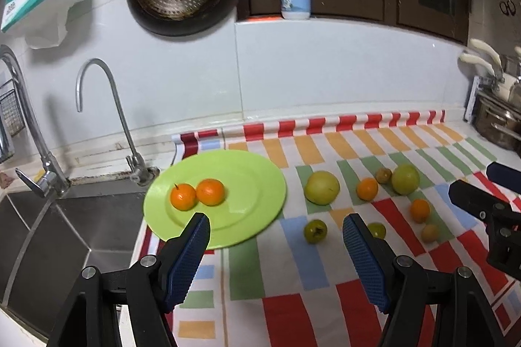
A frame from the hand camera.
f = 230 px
<question>If a vertical crop line were drawn between the green apple at (405,179) and the yellow-green apple at (322,187), which side, right or left, should you keep to retain the yellow-green apple at (322,187)?</question>
<answer>left</answer>
<question>Suppose the robot picks up the yellow-green apple at (322,187), then the green apple at (405,179). Which way does its hand move between the picks, right or left?</question>
<answer>right</answer>
